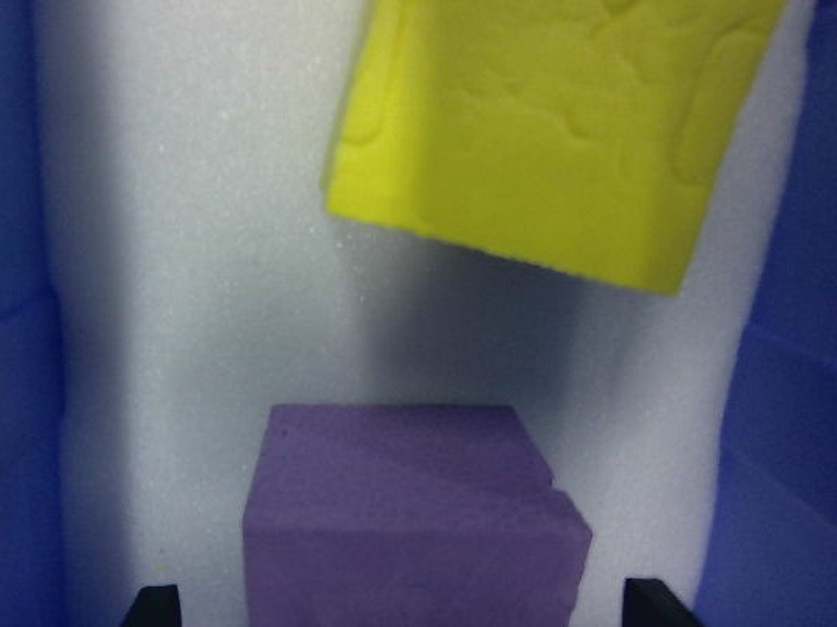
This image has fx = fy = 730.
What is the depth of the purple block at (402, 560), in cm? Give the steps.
Actual span ≈ 6.2 cm
Opposite edges: (245, 560), (585, 560)
Apparent span = 585 - 245 = 340 px
Depth = focal length * actual span / apparent span = 730 * 6.2 / 340 = 13.3 cm
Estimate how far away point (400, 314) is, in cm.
18.0
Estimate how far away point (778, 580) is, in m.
0.166
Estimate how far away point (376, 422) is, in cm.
17.7
